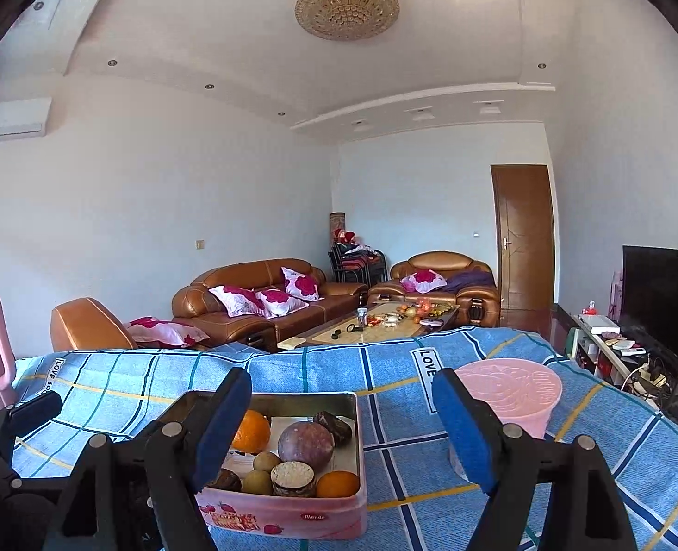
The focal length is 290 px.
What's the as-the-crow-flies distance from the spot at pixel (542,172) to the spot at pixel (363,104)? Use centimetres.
About 276.0 cm.
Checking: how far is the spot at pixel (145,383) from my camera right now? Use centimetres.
Somewhere near 31.7 cm.
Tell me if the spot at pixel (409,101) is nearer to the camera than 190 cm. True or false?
false
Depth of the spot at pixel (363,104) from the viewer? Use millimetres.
About 3319 mm.
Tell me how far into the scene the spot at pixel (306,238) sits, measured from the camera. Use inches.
Its depth is about 163.1 in.
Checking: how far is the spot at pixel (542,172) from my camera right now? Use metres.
3.214 m.
